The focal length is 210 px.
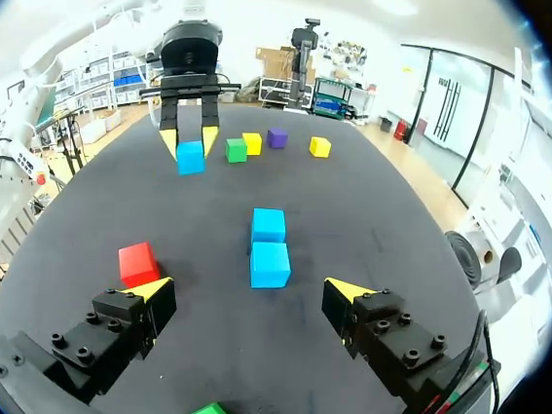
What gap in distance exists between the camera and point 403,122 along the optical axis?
3.604m

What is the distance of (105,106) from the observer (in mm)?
3091

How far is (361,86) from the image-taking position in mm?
3748

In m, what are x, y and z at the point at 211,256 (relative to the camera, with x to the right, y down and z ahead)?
(-0.061, 0.048, 0.188)

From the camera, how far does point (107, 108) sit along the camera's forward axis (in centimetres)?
308.5

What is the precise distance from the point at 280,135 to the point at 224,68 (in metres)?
4.011

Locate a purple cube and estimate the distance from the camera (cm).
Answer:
[276,137], 38.0 cm

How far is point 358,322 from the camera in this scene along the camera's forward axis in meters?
0.065

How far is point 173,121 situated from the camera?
0.210 m

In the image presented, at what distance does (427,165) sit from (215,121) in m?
4.052

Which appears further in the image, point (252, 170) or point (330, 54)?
point (330, 54)

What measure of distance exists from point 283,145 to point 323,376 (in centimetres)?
37.8

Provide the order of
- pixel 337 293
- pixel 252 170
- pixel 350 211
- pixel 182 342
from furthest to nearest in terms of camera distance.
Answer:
pixel 252 170, pixel 350 211, pixel 182 342, pixel 337 293

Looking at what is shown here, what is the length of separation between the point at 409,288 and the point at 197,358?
0.228 metres

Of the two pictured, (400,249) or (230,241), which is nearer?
(230,241)

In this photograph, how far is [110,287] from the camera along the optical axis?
0.436ft

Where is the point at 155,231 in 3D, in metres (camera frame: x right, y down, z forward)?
(-0.131, 0.027, 0.196)

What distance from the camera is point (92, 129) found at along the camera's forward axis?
5.938ft
